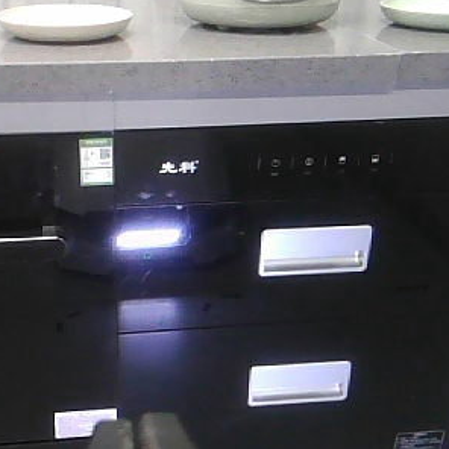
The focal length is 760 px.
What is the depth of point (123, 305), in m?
1.097
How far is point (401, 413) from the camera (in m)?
1.258
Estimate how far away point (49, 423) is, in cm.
118.1
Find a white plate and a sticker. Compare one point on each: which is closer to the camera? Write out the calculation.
White plate: pixel (94, 29), depth ≈ 100.7 cm
Sticker: pixel (411, 443), depth ≈ 129.4 cm
Depths: 100.7 < 129.4
Closer to the camera: white plate
